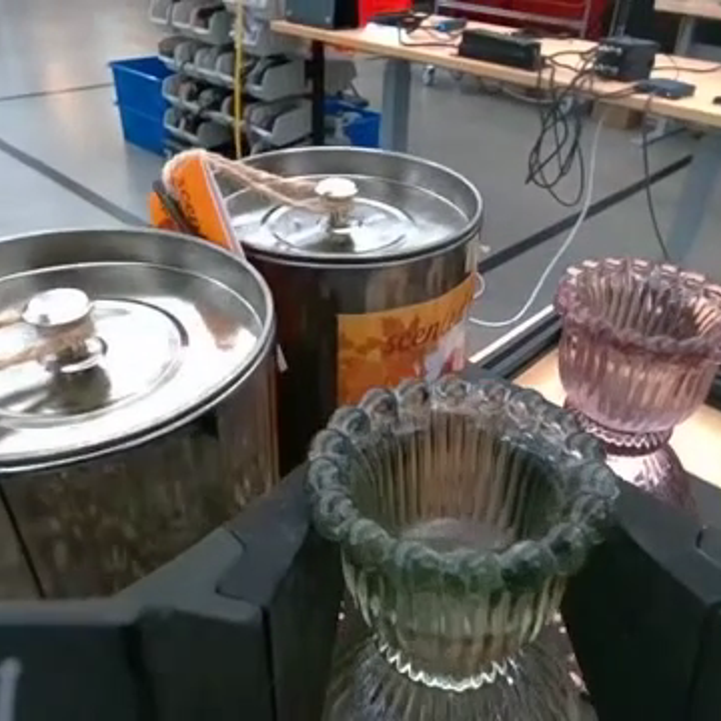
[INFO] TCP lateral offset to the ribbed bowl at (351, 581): 0.015 m left.
